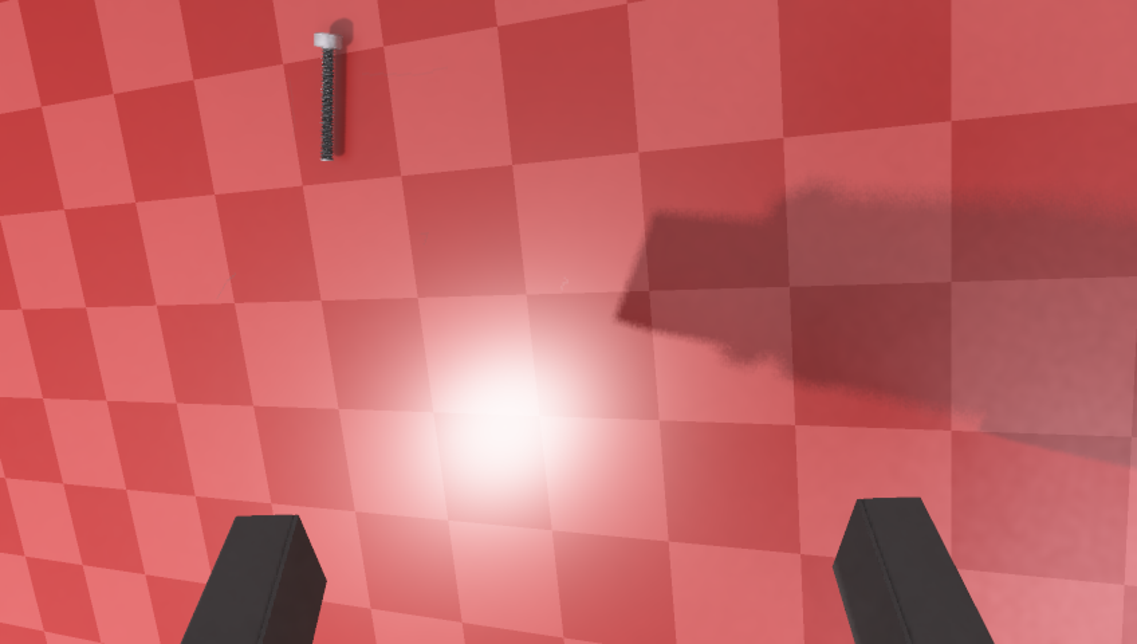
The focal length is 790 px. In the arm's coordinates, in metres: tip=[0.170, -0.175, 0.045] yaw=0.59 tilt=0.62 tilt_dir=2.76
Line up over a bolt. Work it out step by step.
Bolt: pixel (327, 90)
Spot straight below the gripper: (665, 427)
Gap right in the picture ~ -0.072 m
Gap up in the picture ~ 0.067 m
Picture right, in the arm's axes = (cos(yaw), sin(yaw)) = (cos(0.59), sin(0.59)) = (0.831, 0.556)
Picture up, in the arm's axes = (-sin(yaw), cos(yaw)) = (-0.556, 0.831)
Move = gap right * picture right + gap up * picture up = -0.072 * (0.831, 0.556) + 0.067 * (-0.556, 0.831) = (-0.097, 0.016) m
Target = tip + move = (0.170, -0.175) + (-0.097, 0.016) = (0.073, -0.159) m
Length of the move = sqrt((-0.097)**2 + 0.016**2) = 0.098 m
Lined up to begin with (within 0.02 m)? 0.098 >= 0.02, so no
